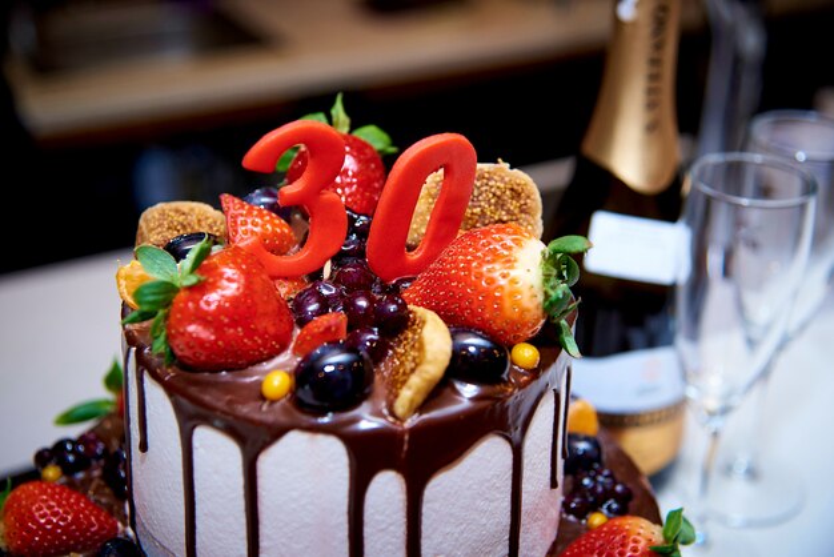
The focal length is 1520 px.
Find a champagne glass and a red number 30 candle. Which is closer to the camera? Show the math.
Champagne glass: at (736, 289), depth ≈ 66.2 cm
Red number 30 candle: at (407, 201), depth ≈ 52.0 cm
Depths: 52.0 < 66.2
Closer: red number 30 candle
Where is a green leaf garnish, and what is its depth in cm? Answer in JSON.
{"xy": [561, 285], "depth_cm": 50.6}
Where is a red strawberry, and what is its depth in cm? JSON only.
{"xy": [500, 283], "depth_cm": 50.6}
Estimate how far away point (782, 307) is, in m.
0.642
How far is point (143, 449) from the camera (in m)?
0.524
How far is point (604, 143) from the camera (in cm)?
72.8
